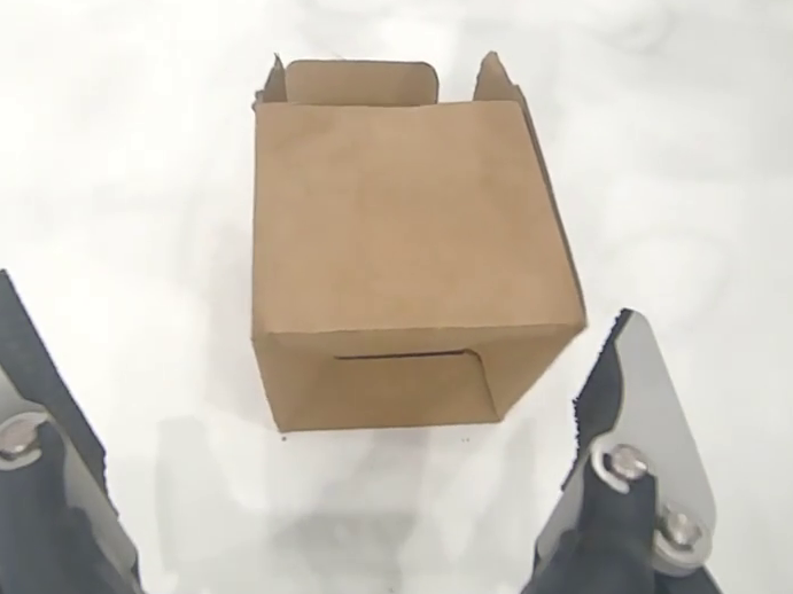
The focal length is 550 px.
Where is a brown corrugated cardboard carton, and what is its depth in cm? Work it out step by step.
Location: (413, 267)
Opposite edges: (254, 246), (564, 236)
Size in the image = √((564 - 254)² + (246 - 236)²) = 310 px
Physical size ≈ 8.0 cm
Depth = focal length × physical size / size in the image = 550 × 8.0 / 310 = 14.2 cm
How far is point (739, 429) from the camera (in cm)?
19.7
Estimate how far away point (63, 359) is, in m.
0.208
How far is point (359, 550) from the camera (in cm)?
17.5
